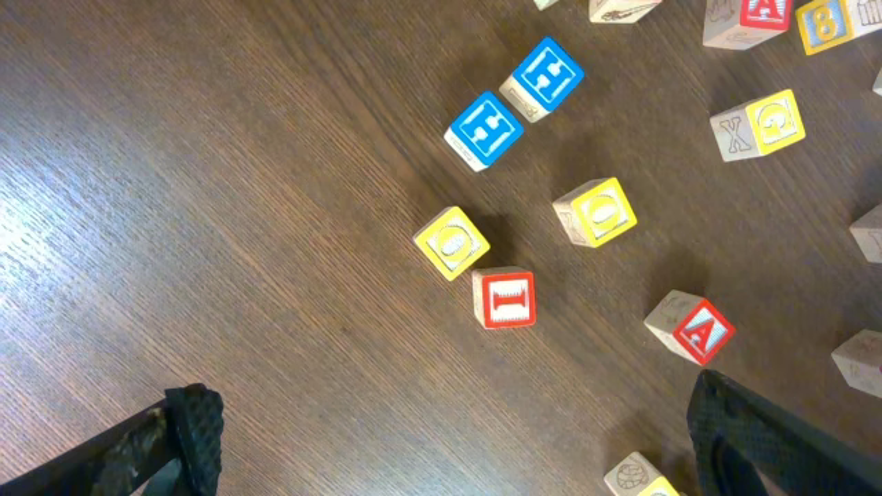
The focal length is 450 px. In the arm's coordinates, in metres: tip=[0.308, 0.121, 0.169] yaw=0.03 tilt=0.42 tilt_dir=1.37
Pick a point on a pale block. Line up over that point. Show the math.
Pale block: pixel (856, 356)
Where the gripper would land: (410, 289)
Offset right in the image ≈ 0.295 m
Offset up in the image ≈ -0.045 m
Image right, in the arm's axes = (cos(yaw), sin(yaw)) = (cos(0.03), sin(0.03)) = (1.000, 0.030)
Image up, in the arm's axes = (-sin(yaw), cos(yaw)) = (-0.030, 1.000)
Move = offset right · image right + offset up · image up = 0.295 · (1.000, 0.030) + (-0.045) · (-0.030, 1.000) = (0.296, -0.036) m
Target = tip + move = (0.308, 0.121) + (0.296, -0.036) = (0.604, 0.085) m
Length of the move = √(0.296² + (-0.036)²) = 0.298 m
Lined up before the move (within 0.02 m)? 0.298 ≥ 0.02, so no
